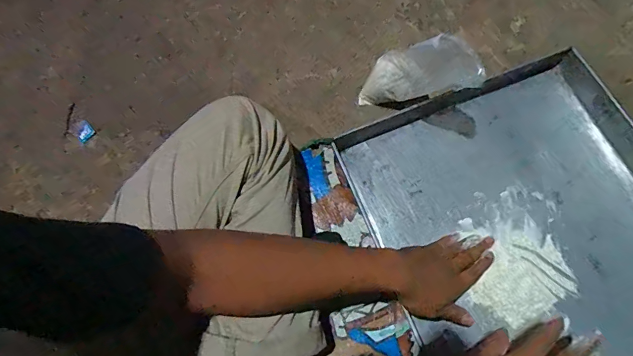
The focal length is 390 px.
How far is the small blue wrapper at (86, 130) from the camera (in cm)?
67.7
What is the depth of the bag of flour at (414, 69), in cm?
57.7
